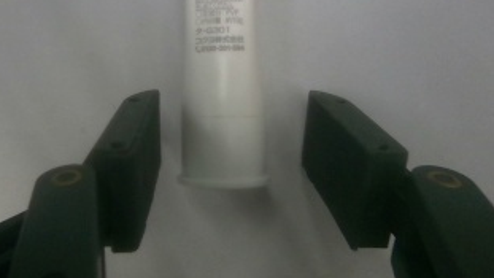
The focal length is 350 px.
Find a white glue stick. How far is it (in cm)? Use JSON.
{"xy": [219, 21], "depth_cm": 9.2}
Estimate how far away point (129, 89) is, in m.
0.117
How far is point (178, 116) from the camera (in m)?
0.114
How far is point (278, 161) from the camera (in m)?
0.109
